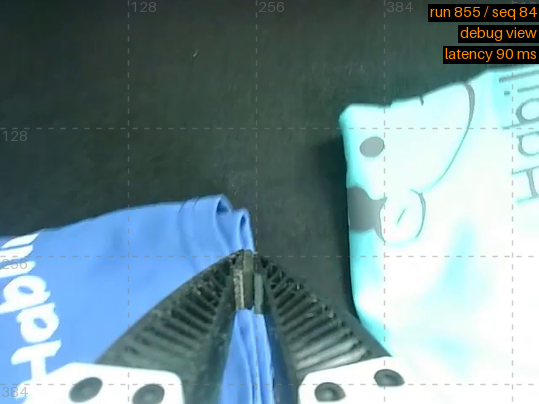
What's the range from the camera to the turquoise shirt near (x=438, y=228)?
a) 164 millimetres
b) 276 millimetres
a)
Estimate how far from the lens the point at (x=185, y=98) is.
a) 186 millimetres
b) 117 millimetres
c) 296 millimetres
a)
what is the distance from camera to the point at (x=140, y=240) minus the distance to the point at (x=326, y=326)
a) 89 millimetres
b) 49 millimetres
a)
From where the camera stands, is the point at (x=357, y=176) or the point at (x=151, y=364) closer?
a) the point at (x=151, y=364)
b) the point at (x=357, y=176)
a)
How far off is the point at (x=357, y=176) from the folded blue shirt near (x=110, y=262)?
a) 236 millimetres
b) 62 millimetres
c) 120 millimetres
c)
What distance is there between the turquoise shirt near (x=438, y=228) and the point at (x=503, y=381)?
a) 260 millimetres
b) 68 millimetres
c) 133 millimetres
b)
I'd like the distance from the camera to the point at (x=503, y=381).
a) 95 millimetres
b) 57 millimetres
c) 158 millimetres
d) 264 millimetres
c)
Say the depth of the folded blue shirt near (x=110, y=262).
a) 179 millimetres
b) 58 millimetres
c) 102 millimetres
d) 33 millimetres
a)
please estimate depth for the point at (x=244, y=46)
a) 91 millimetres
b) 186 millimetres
b)
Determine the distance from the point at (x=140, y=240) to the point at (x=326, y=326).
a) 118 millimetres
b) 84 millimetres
a)
